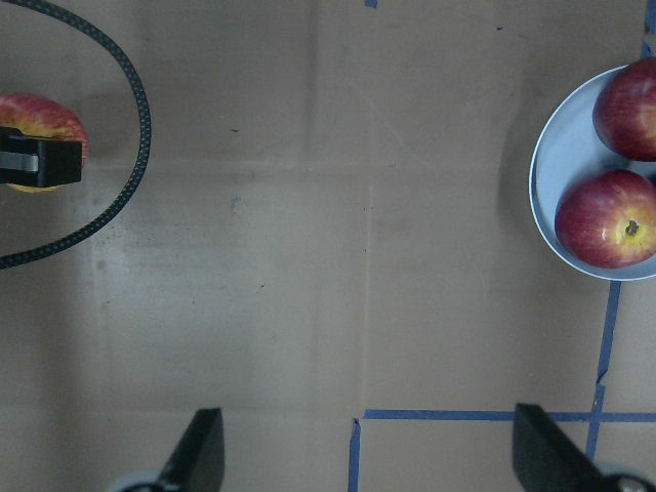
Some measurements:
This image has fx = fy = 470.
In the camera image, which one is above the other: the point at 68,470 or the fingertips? The fingertips.
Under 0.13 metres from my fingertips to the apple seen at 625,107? No.
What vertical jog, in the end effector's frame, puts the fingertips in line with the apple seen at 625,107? Up 0.144 metres.
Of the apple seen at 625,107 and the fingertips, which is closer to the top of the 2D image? The apple seen at 625,107.
